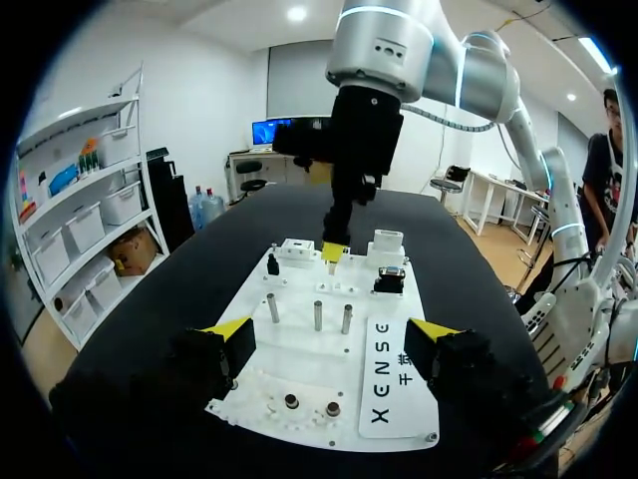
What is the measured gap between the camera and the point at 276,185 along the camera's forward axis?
846 millimetres

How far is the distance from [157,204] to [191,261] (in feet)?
4.64

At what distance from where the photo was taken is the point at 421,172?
8.752 ft

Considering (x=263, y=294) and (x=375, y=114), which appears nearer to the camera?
(x=375, y=114)

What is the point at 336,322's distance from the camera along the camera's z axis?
22.7 centimetres

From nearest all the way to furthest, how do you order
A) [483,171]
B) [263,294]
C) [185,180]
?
[263,294], [185,180], [483,171]

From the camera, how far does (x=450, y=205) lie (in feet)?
8.67

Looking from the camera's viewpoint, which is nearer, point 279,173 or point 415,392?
point 415,392

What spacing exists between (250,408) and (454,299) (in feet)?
0.95

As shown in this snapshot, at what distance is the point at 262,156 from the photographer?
2.27 m

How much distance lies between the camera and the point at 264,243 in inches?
15.83

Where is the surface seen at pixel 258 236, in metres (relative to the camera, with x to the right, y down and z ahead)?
(-0.150, -0.017, 0.434)

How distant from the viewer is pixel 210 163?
6.836ft

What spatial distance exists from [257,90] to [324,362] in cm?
351.7

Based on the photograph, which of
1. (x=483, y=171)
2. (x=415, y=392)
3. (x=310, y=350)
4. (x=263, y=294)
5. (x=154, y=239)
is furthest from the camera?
(x=483, y=171)

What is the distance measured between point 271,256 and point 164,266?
245mm

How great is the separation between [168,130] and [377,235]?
7.345 ft

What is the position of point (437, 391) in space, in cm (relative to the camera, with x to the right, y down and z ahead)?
(4.5, 6.2, 6.3)

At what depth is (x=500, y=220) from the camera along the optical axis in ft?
8.02

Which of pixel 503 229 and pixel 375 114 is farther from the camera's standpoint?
pixel 503 229

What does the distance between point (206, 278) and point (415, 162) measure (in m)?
2.99

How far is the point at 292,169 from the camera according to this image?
111.34 inches

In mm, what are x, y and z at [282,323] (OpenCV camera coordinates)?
(-52, 90, 223)
